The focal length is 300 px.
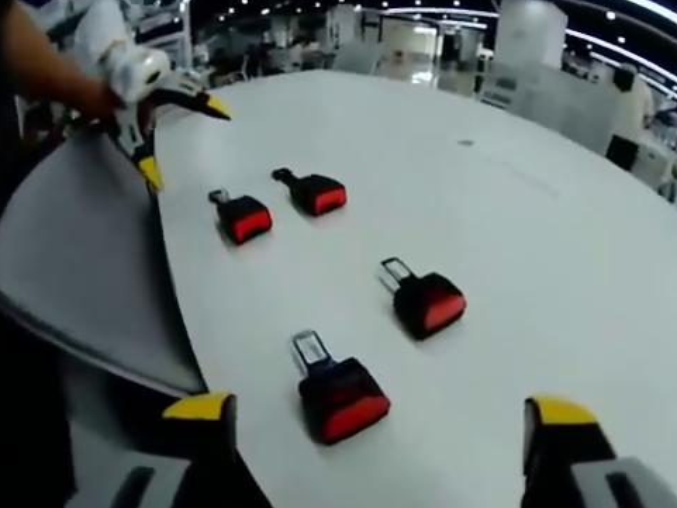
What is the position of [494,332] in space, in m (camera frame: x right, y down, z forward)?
(0.137, 0.069, 0.231)

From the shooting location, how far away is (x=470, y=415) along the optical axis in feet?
0.581

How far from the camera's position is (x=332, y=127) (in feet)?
2.158

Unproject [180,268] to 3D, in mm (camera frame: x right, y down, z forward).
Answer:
(-181, 14, 307)

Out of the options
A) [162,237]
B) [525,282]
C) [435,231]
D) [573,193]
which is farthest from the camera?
[573,193]

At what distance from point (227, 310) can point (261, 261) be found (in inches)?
2.75

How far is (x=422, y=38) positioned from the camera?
441.0 centimetres

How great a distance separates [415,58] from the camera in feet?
15.296

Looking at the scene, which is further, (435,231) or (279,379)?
(435,231)

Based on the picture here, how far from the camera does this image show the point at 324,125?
67.0cm

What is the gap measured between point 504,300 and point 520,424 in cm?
12.7

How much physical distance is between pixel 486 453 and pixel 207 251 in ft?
1.115

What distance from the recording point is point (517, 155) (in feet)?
1.854

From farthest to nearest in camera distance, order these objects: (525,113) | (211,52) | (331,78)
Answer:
(211,52) → (331,78) → (525,113)

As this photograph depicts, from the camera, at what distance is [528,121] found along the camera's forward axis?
89.1 centimetres

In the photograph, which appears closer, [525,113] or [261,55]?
[525,113]

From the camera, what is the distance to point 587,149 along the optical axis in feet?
2.383

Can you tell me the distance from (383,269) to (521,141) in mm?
662

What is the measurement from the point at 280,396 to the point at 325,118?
2.269 ft

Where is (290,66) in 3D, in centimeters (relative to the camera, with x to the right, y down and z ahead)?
(-94.5, -343.4, 465.2)

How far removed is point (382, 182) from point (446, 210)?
0.111 m

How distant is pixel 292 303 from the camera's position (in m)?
0.266

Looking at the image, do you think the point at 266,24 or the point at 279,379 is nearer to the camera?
the point at 279,379
